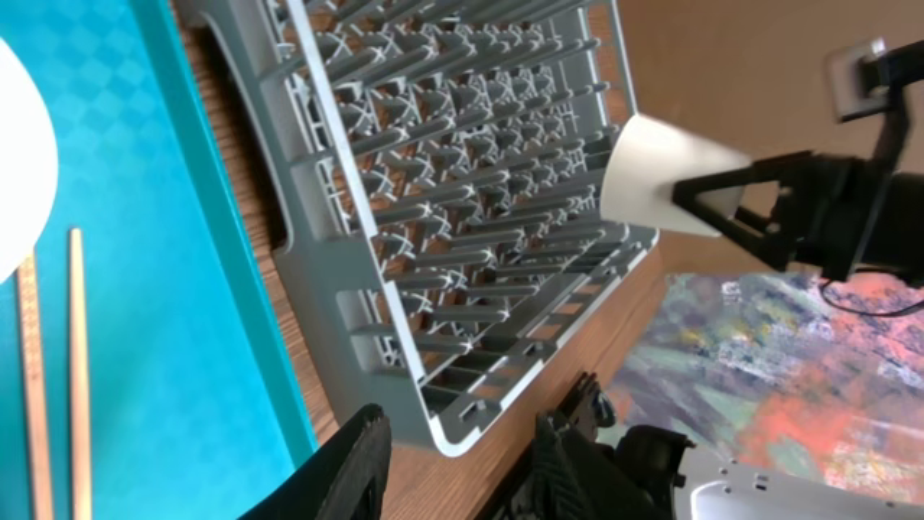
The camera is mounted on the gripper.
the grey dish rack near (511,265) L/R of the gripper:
right
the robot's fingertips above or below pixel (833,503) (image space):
above
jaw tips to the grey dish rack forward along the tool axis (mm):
393
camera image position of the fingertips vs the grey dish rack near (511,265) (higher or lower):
lower
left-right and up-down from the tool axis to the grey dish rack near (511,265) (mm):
53 right, then 160 down
